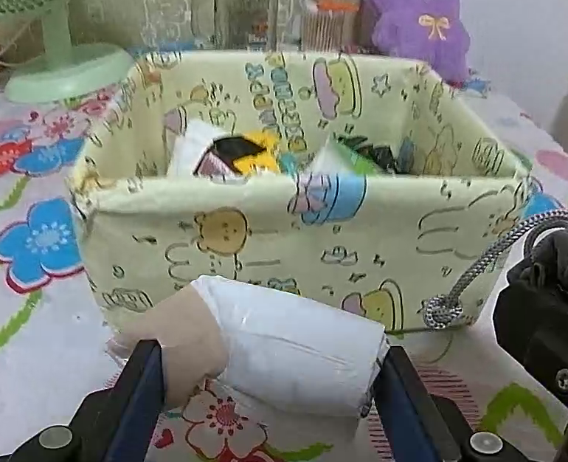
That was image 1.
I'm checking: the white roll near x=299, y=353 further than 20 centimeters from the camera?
no
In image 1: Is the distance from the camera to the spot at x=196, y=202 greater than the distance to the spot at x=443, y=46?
no
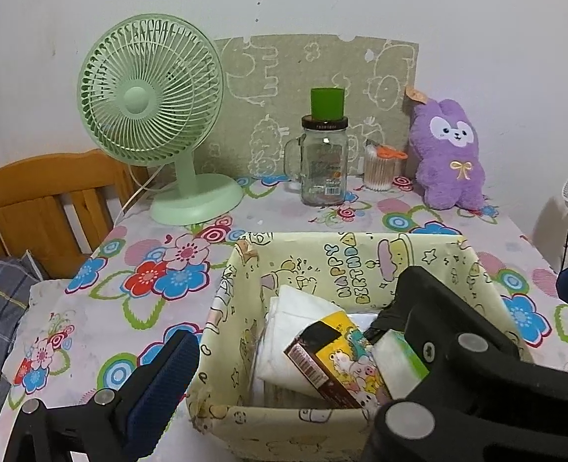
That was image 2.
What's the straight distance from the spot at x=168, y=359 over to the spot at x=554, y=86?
Going straight from the spot at x=168, y=359 to the spot at x=554, y=86 covers 84.0 centimeters.
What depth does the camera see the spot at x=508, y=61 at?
The camera sees the spot at x=508, y=61 at a depth of 43.7 centimeters.
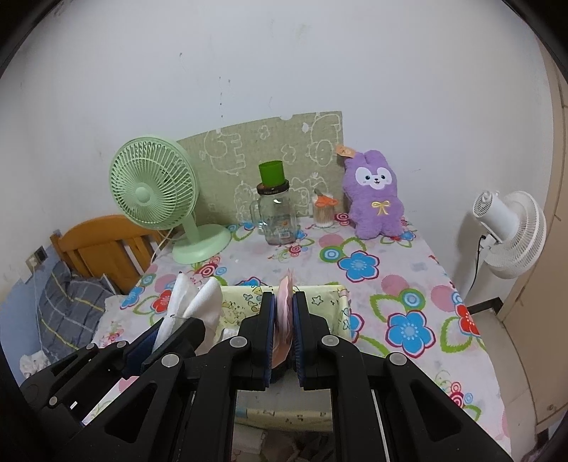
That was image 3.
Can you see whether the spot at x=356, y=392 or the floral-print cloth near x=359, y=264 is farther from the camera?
Of the spot at x=356, y=392 and the floral-print cloth near x=359, y=264, the more distant from the viewpoint is the floral-print cloth near x=359, y=264.
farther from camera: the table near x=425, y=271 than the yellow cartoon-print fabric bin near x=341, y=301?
yes
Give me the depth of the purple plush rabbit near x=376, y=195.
The z-distance from the camera to the purple plush rabbit near x=376, y=195 is 44.7 centimeters.
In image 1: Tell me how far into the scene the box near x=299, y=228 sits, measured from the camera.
The range from the camera to the box near x=299, y=228 is 17.2 centimeters.
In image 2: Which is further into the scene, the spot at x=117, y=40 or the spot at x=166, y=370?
Given the spot at x=117, y=40 and the spot at x=166, y=370, the farther one from the lens is the spot at x=117, y=40.
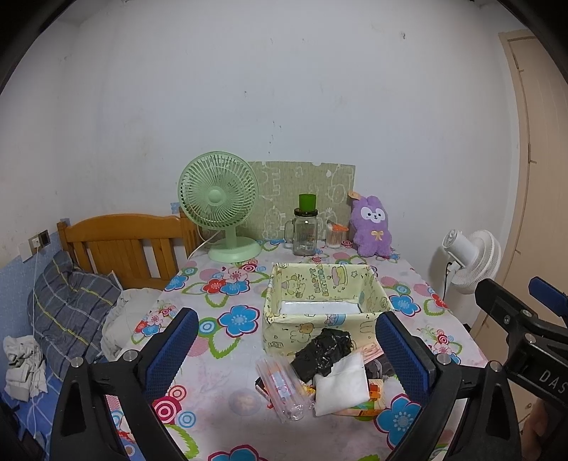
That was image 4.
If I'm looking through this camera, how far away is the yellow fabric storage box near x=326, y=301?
The z-distance from the camera to the yellow fabric storage box near x=326, y=301 is 44.5 centimeters.
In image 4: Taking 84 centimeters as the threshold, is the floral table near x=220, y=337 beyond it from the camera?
no
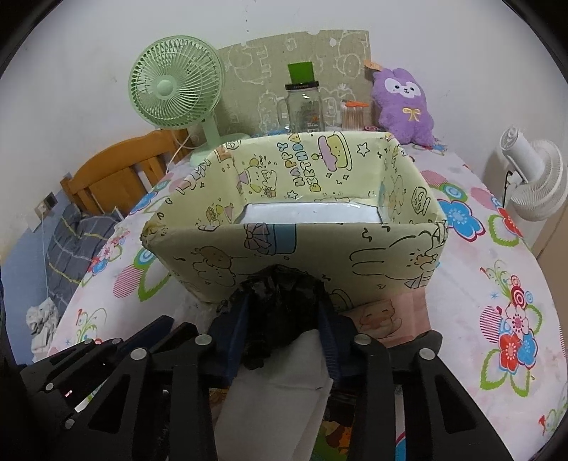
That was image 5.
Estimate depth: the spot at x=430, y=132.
The spot at x=430, y=132 lies at roughly 35.6 centimeters from the camera.
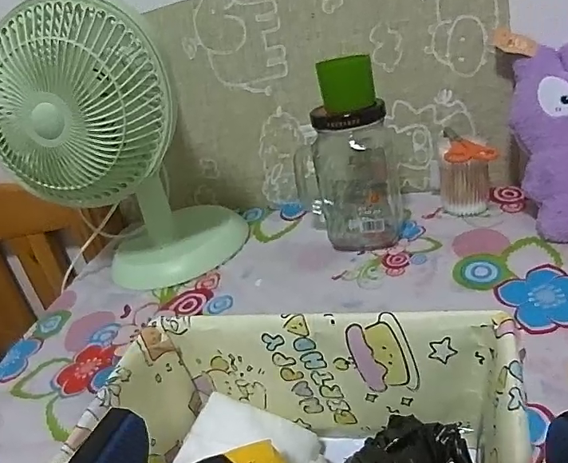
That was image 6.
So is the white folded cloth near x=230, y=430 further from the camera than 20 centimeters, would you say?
yes
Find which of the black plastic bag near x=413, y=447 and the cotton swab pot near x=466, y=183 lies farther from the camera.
Comparing how far the black plastic bag near x=413, y=447 and the cotton swab pot near x=466, y=183 are from the camera, the farther is the cotton swab pot.
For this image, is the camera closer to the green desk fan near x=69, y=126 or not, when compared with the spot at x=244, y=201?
yes
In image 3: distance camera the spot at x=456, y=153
Seen from the camera, the spot at x=456, y=153 lies at a depth of 46.0 centimeters.
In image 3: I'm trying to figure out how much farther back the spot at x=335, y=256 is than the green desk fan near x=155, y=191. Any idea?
How much farther the spot at x=335, y=256 is than the green desk fan near x=155, y=191 from the camera: 8.1 centimeters.
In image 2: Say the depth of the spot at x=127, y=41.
In camera coordinates, the spot at x=127, y=41 has a depth of 28.6 centimeters.
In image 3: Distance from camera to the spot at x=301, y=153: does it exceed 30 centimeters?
yes
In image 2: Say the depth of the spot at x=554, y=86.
The spot at x=554, y=86 sits 43.6 centimeters from the camera.
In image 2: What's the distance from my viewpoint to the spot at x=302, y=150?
The camera's distance to the spot at x=302, y=150 comes out to 45.5 centimeters.
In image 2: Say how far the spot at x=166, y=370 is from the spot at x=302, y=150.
distance from the spot at x=166, y=370 to the spot at x=302, y=150 is roughly 41.1 centimeters
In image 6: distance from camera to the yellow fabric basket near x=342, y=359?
In camera coordinates, the yellow fabric basket near x=342, y=359 has a depth of 23.9 centimeters.
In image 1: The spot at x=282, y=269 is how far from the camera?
From where the picture was taken, the spot at x=282, y=269 is about 18.6 centimeters away.
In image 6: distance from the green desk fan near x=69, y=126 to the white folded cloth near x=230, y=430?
The Euclidean distance from the green desk fan near x=69, y=126 to the white folded cloth near x=230, y=430 measures 29.8 centimeters.
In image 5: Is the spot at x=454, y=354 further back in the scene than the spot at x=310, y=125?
no
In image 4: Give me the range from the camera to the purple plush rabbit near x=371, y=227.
The camera is separated from the purple plush rabbit near x=371, y=227 by 66.7 centimeters.
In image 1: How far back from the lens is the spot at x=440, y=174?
From where the picture was taken, the spot at x=440, y=174 is about 25.1 centimeters away.
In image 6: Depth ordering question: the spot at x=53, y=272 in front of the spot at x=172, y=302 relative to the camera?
no
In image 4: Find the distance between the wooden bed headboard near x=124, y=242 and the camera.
The scene depth at the wooden bed headboard near x=124, y=242 is 76.3 centimeters.
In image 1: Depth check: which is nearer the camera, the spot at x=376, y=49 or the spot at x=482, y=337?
Looking at the spot at x=376, y=49 and the spot at x=482, y=337, the camera sits closer to the spot at x=482, y=337.
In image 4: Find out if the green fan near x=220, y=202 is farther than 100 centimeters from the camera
no
